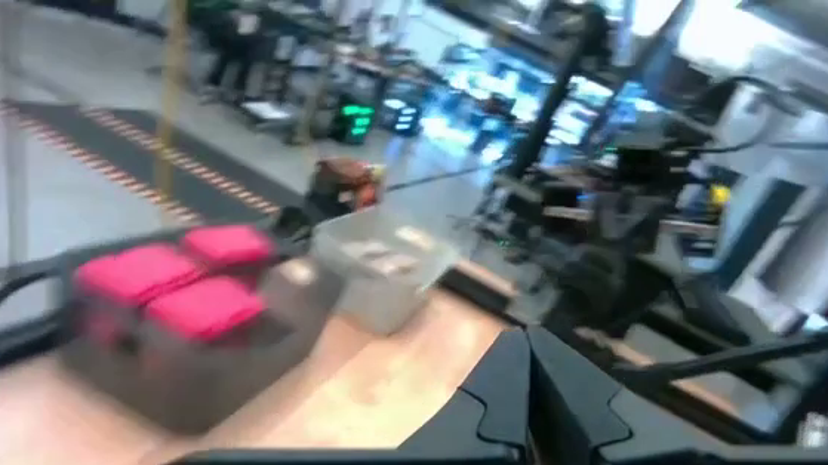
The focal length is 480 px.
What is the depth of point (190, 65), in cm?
403.8
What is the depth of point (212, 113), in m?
3.913
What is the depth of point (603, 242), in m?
0.471
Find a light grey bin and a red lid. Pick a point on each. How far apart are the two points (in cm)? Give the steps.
Light grey bin: pixel (385, 296), depth ≈ 53.3 cm
Red lid: pixel (214, 305), depth ≈ 32.4 cm
Gap across the image ≈ 7.9 cm
Depth gap = 53.3 - 32.4 = 20.9 cm
Total distance = √(gap across the image² + depth gap²) = √(7.9² + 20.9²) = 22.3 cm
